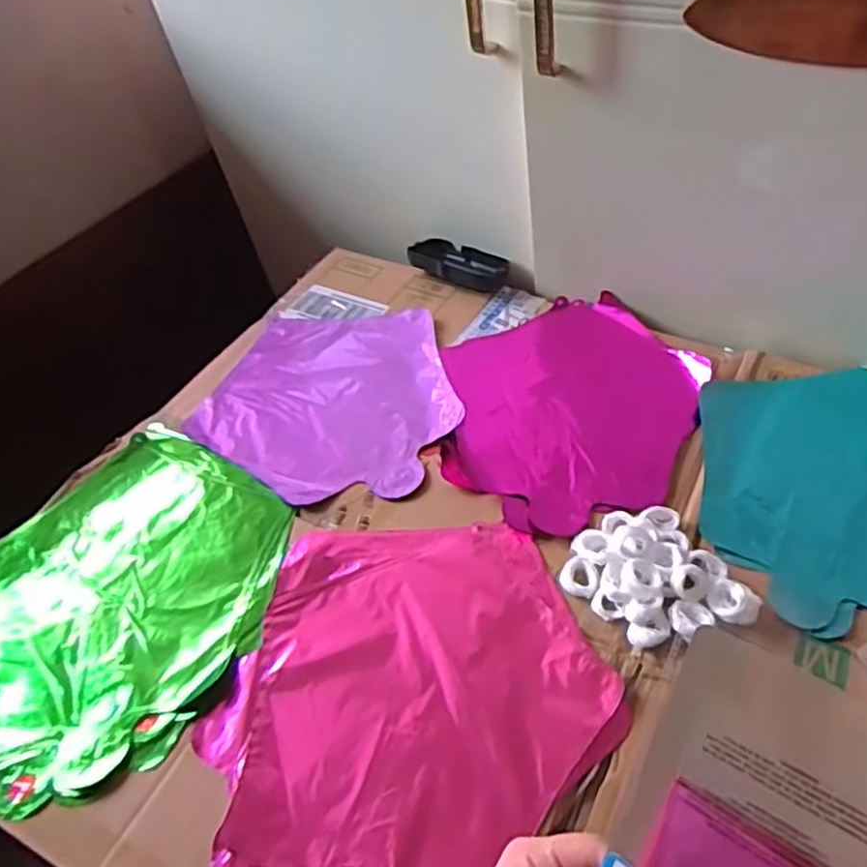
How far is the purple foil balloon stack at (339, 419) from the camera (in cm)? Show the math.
Opposite edges: (181, 429), (464, 408)
Physical size ≈ 25.2 cm
Size in pixels = sqrt((464 - 181)^2 + (429 - 408)^2) = 284 px
Focal length ≈ 700 px
Depth = focal length * physical size / size in pixels = 700 * 25.2 / 284 = 62.1 cm
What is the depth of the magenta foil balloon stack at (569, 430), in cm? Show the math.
Opposite edges: (448, 380), (699, 382)
Physical size ≈ 21.7 cm
Size in pixels = sqrt((699 - 448)^2 + (382 - 380)^2) = 251 px
Depth = focal length * physical size / size in pixels = 700 * 21.7 / 251 = 60.5 cm
